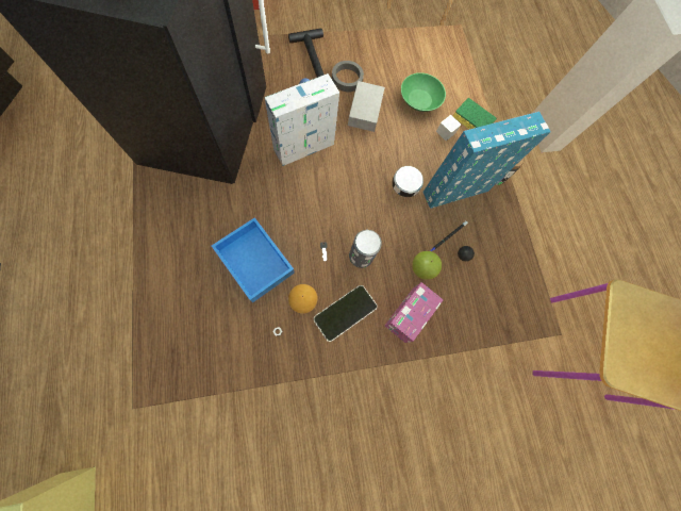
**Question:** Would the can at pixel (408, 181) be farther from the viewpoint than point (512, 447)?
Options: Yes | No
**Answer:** No

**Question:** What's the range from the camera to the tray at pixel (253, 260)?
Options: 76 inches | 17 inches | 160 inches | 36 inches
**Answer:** 36 inches

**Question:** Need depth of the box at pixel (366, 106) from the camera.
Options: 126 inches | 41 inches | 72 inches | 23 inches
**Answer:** 41 inches

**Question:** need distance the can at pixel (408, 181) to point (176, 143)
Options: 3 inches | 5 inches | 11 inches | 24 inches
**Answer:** 24 inches

